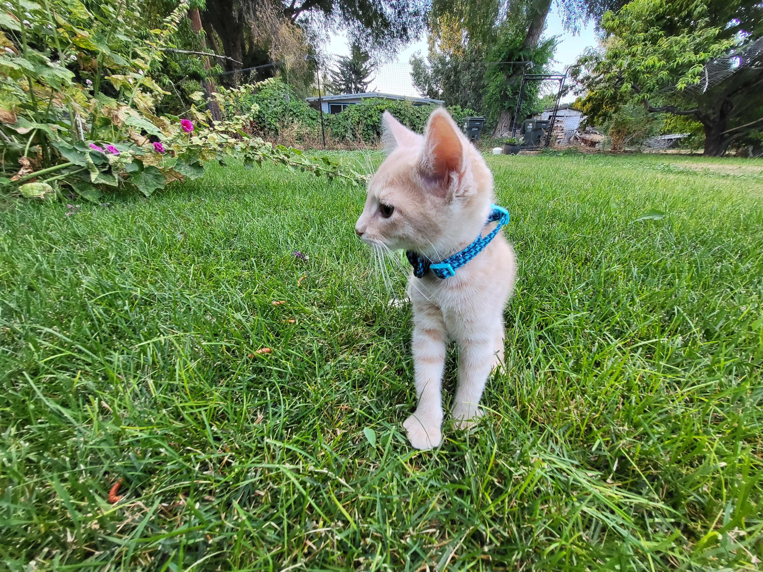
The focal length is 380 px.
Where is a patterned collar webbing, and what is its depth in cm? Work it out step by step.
Position in the image: (460, 255)
Edges: (416, 277), (508, 219)
Size in pixels = √((508 - 416)² + (277 - 219)²) = 109 px
Real size ≈ 8.4 cm
Distance = focal length × real size / size in pixels = 380 × 8.4 / 109 = 29.3 cm
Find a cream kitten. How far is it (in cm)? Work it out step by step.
Position in the image: (437, 229)
Edges: (433, 112), (462, 426)
Size in pixels = √((462 - 433)² + (426 - 112)²) = 315 px
Real size ≈ 23.9 cm
Distance = focal length × real size / size in pixels = 380 × 23.9 / 315 = 28.8 cm
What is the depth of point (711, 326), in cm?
33.1
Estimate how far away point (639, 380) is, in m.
0.284
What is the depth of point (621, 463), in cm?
23.6
